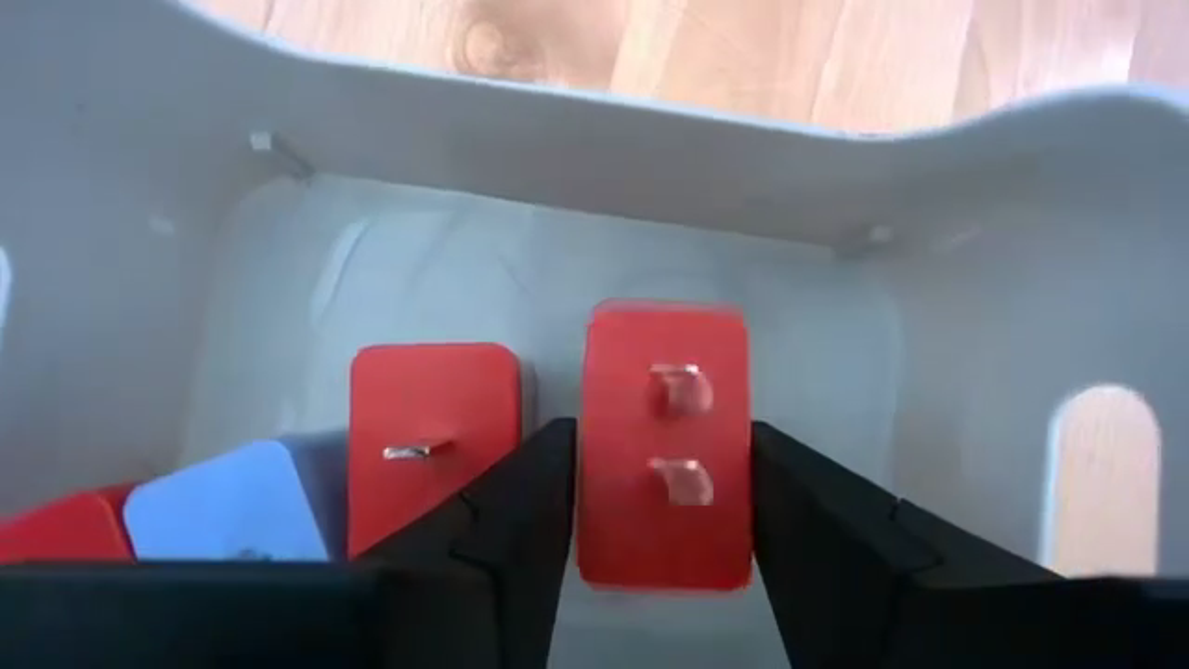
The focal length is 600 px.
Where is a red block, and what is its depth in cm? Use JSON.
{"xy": [666, 406], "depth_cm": 9.5}
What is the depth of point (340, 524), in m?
0.103
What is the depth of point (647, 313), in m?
0.099
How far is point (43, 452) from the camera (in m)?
0.111
